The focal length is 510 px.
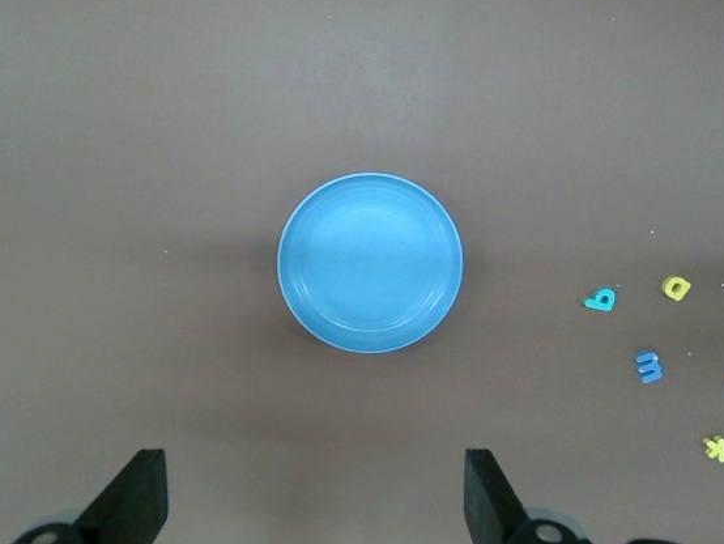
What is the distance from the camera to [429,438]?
612 mm

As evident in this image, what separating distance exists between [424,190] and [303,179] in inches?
5.03

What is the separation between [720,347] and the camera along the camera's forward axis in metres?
0.597

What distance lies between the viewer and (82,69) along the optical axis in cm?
50.6

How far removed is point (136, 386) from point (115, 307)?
97 millimetres

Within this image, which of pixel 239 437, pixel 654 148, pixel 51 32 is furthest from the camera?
pixel 239 437

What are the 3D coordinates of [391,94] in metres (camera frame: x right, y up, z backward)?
(0.030, 0.183, -0.522)

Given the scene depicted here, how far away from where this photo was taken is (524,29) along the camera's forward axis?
1.677 ft

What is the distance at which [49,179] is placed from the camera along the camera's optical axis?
1.739ft

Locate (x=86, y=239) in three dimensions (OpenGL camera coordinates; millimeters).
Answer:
(-303, 35, -546)

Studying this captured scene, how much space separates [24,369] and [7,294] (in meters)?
0.090

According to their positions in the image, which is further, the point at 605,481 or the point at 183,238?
the point at 605,481

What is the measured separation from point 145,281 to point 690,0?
0.639 meters

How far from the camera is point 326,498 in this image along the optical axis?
24.72 inches

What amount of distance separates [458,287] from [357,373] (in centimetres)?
15.5

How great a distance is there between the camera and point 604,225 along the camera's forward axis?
0.560 metres

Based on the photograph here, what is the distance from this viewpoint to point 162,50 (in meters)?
0.504

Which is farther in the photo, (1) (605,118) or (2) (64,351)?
(2) (64,351)

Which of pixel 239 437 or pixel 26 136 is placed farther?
pixel 239 437

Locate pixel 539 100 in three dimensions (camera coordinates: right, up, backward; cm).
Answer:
(18.4, 17.9, -52.7)

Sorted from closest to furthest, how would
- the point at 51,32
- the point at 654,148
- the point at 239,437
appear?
the point at 51,32 < the point at 654,148 < the point at 239,437

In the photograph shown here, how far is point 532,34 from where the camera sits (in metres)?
0.512

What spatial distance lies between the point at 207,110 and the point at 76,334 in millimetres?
296
